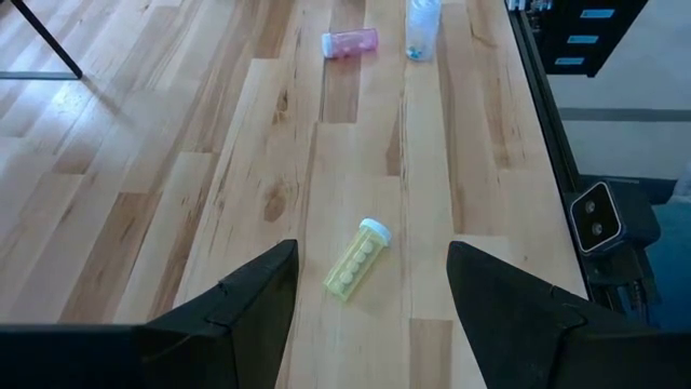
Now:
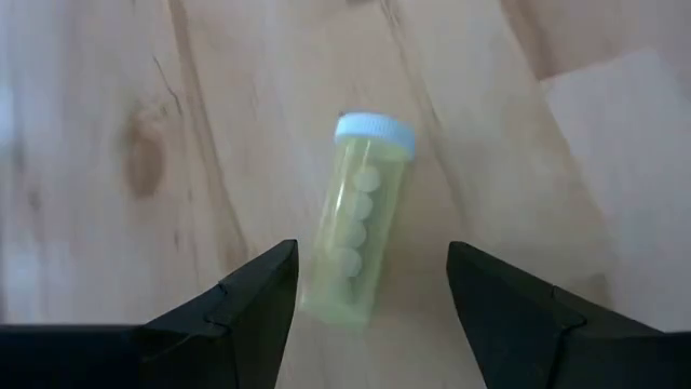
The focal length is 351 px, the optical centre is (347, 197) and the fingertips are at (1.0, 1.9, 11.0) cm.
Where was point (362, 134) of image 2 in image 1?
[370, 227]
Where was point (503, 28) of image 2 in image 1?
[448, 206]
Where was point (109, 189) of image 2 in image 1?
[255, 213]
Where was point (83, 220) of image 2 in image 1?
[238, 223]
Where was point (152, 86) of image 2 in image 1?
[290, 177]
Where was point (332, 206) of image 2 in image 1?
[346, 253]
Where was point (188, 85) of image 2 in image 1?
[305, 181]
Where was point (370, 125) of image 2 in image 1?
[375, 226]
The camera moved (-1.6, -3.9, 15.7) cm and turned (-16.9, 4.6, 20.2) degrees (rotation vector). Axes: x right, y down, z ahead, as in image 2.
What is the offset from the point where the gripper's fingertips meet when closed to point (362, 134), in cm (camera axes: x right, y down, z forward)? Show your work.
In image 1: (370, 227)
Lens distortion: small
Corrected for the turn = (370, 227) rotated by (16.9, -4.6, -20.2) degrees = (333, 119)
Parallax in x = 333 - 362 = -29 px
Pixels from centre = 333 - 347 = -14 px
Depth = (focal length · move right - pixels from centre · move ahead) / parallax = (351 · (-1.6) - (-14) · 15.7) / (-29) = (-561.6 - (-219.8)) / (-29) = -341.8 / (-29) = 11.8 cm
Right of the camera = (x - centre x) · depth / focal length = (362 - 347) · 11.8 / 351 = 0.5 cm
Down from the camera = (y - centre y) · depth / focal length = (134 - 197) · 11.8 / 351 = -2.1 cm
Offset = (right, down, depth) - fingertips = (0.5, -2.1, 11.8) - (1.0, 1.9, 11.0) = (-0.5, -4.0, 0.8) cm
Between the fingers? no
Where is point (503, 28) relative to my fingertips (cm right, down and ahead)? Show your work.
In image 1: (448, 206)
Lens distortion: small
Corrected for the turn = (448, 206) rotated by (16.9, -4.6, -20.2) degrees = (401, 71)
Parallax in x = 401 - 503 = -102 px
Pixels from centre = 401 - 347 = 54 px
Depth = (focal length · move right - pixels from centre · move ahead) / parallax = (351 · (-1.6) - 54 · 15.7) / (-102) = (-561.6 - 847.8) / (-102) = -1409.4 / (-102) = 13.8 cm
Right of the camera = (x - centre x) · depth / focal length = (503 - 347) · 13.8 / 351 = 6.1 cm
Down from the camera = (y - centre y) · depth / focal length = (28 - 197) · 13.8 / 351 = -6.6 cm
Offset = (right, down, depth) - fingertips = (6.1, -6.6, 13.8) - (1.0, 1.9, 11.0) = (5.1, -8.5, 2.8) cm
Between the fingers? no
